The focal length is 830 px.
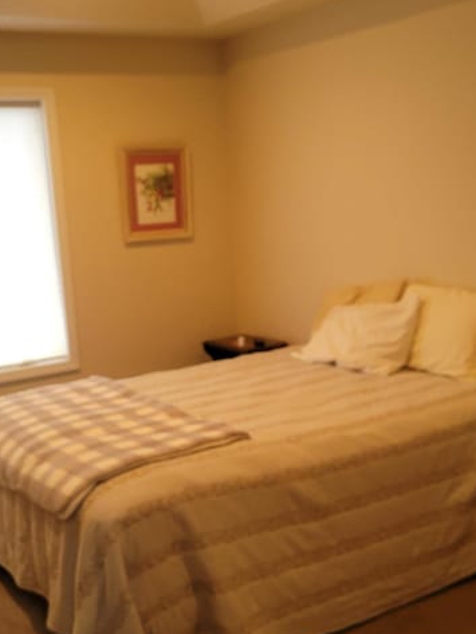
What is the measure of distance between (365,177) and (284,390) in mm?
1351

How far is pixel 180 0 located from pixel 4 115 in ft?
3.56

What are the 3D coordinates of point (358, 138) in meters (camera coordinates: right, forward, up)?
(0.60, 4.20, 0.88)

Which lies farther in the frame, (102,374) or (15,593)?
(102,374)

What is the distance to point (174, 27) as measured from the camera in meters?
4.47

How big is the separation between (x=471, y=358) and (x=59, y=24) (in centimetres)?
256

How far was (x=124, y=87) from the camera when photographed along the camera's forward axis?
468 cm

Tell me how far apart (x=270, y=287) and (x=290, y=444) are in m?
2.29

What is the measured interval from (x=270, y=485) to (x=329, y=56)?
2562 millimetres

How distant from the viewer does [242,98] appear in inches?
195

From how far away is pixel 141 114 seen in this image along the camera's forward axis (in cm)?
476

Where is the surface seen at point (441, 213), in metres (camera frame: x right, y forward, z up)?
(0.92, 3.83, 0.47)

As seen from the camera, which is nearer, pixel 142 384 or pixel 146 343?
pixel 142 384

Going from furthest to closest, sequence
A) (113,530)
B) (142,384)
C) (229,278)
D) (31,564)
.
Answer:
(229,278) > (142,384) > (31,564) > (113,530)

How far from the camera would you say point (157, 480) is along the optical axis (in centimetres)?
246

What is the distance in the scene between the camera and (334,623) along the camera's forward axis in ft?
8.96

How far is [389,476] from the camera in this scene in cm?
282

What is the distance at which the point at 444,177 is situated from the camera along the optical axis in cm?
380

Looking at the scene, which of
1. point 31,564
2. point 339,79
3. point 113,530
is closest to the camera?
point 113,530

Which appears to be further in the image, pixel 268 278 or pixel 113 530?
pixel 268 278

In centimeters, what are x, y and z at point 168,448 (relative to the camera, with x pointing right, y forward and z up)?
(-22, 265, -42)

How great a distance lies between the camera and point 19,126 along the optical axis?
4417 mm

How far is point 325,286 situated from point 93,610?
8.50 ft
